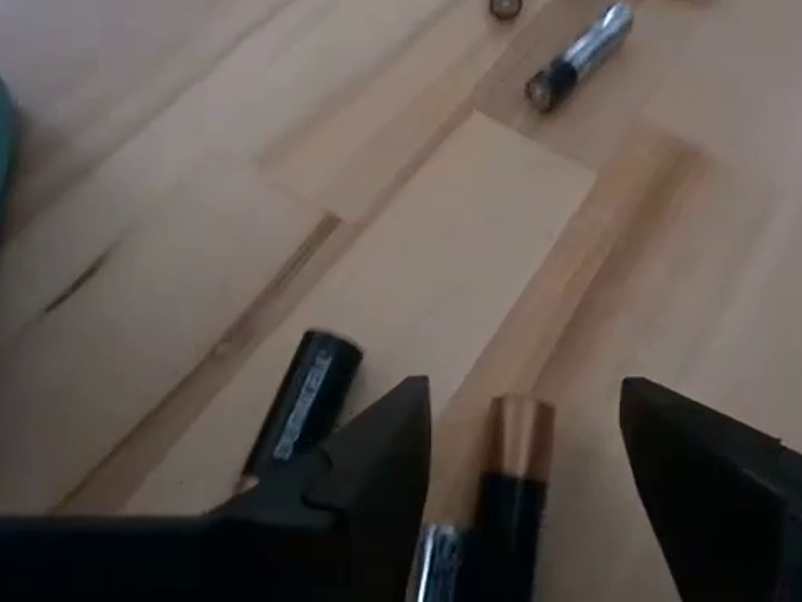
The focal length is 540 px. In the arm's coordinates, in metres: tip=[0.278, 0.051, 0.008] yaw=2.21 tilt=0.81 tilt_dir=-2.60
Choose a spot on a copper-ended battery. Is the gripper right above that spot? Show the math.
Copper-ended battery: pixel (498, 500)
Where the gripper would land: (518, 412)
Gap right in the picture ≈ -0.005 m
Gap up in the picture ≈ -0.019 m
Picture right, in the arm's axes = (cos(yaw), sin(yaw)) = (cos(2.21), sin(2.21)) = (-0.597, 0.803)
Picture up, in the arm's axes = (-sin(yaw), cos(yaw)) = (-0.803, -0.597)
Move = gap right × picture right + gap up × picture up = -0.005 × (-0.597, 0.803) + (-0.019) × (-0.803, -0.597) = (0.018, 0.007) m
New position = tip + move = (0.278, 0.051) + (0.018, 0.007) = (0.296, 0.058) m
Distance to move = √(0.018² + 0.007²) = 0.019 m
Lined up (within 0.02 m)? 0.019 < 0.02, so yes
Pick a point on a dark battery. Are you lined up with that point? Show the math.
Dark battery: pixel (301, 402)
Where the gripper would land: (518, 412)
Gap right in the picture ≈ -0.045 m
Gap up in the picture ≈ 0.000 m
Picture right, in the arm's axes = (cos(yaw), sin(yaw)) = (cos(2.21), sin(2.21)) = (-0.597, 0.803)
Picture up, in the arm's axes = (-sin(yaw), cos(yaw)) = (-0.803, -0.597)
Move = gap right × picture right + gap up × picture up = -0.045 × (-0.597, 0.803) + 0.000 × (-0.803, -0.597) = (0.027, -0.036) m
New position = tip + move = (0.278, 0.051) + (0.027, -0.036) = (0.305, 0.015) m
Distance to move = √(0.027² + (-0.036)²) = 0.045 m
Lined up (within 0.02 m)? 0.045 ≥ 0.02, so no
